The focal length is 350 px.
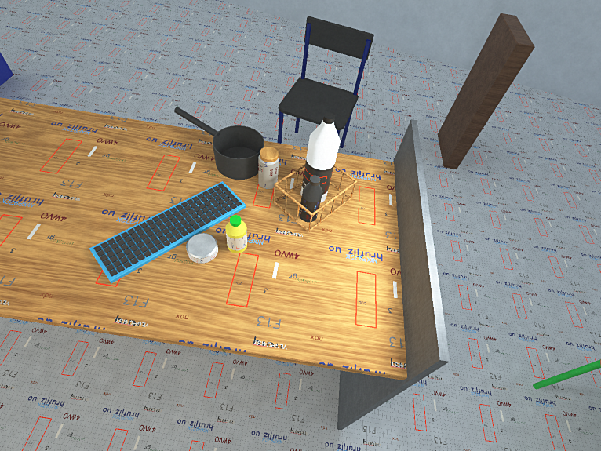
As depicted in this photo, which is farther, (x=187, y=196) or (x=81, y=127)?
(x=81, y=127)

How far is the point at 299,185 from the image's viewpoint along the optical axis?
1184 millimetres

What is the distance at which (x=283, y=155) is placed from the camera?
127.4cm

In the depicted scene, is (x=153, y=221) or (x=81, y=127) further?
(x=81, y=127)

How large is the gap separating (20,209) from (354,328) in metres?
1.018

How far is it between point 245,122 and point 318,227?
194.5 centimetres

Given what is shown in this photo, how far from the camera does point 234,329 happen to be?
869 millimetres

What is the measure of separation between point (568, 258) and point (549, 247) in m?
0.125

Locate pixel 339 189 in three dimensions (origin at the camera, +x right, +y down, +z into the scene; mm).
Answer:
(133, -124, 1190)

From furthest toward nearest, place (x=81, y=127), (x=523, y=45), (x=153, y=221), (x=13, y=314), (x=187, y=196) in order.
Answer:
1. (x=523, y=45)
2. (x=81, y=127)
3. (x=187, y=196)
4. (x=153, y=221)
5. (x=13, y=314)

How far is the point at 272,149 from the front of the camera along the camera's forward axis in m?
1.085

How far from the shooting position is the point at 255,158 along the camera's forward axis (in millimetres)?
1129

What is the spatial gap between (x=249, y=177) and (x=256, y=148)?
133mm

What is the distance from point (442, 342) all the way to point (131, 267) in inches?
30.88

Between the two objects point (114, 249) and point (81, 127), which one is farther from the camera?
point (81, 127)

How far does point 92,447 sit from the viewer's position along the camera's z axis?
1416 millimetres

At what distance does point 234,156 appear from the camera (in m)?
1.238

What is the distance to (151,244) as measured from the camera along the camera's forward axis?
3.188ft

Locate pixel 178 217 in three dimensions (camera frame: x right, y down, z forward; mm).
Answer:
(-365, -24, 1036)

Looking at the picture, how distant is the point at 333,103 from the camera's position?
226.9cm

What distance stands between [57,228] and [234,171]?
537mm

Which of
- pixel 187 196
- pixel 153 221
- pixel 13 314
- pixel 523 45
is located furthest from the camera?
pixel 523 45

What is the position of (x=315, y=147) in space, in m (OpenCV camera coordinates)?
(0.040, -0.218, 0.973)
